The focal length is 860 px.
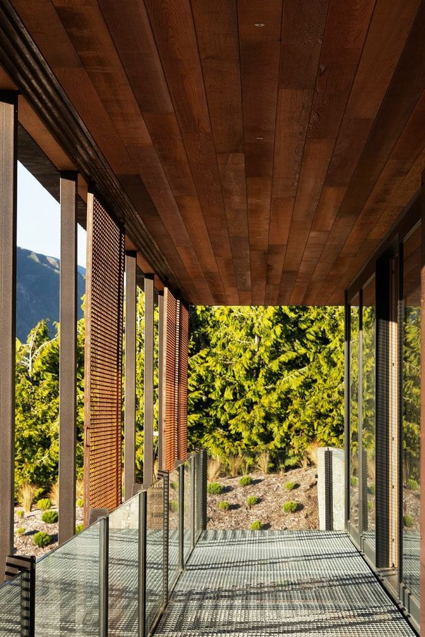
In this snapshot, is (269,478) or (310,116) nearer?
(310,116)

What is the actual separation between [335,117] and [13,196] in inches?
60.4

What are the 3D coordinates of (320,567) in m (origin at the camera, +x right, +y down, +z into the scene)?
(1.02, 2.34, 7.94)

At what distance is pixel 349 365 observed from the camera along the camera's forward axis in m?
10.9

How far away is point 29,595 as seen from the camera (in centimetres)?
274

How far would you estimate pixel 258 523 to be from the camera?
19.2 m

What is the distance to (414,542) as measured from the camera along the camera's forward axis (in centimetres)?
566

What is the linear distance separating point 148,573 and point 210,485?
1523 centimetres

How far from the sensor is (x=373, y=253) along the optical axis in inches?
309

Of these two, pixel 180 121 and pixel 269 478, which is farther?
pixel 269 478

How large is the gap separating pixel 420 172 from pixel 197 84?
1.93 m

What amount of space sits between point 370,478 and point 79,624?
222 inches

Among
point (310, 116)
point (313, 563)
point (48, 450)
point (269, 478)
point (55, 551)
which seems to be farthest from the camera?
point (269, 478)

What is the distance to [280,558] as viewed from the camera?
8.41 metres

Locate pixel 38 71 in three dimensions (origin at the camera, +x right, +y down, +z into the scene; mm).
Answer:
(-703, -1005, 3602)

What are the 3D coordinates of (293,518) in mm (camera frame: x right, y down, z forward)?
(1916, 4738, 20104)

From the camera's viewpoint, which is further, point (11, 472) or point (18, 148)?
point (18, 148)

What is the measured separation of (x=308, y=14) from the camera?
3.04 metres

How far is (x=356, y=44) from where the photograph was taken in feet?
10.8

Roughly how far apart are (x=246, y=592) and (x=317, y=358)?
1418cm

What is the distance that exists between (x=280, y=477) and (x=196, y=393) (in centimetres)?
300

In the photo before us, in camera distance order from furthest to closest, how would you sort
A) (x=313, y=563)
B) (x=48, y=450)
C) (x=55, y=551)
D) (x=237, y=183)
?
(x=48, y=450) → (x=313, y=563) → (x=237, y=183) → (x=55, y=551)

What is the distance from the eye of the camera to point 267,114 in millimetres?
4037
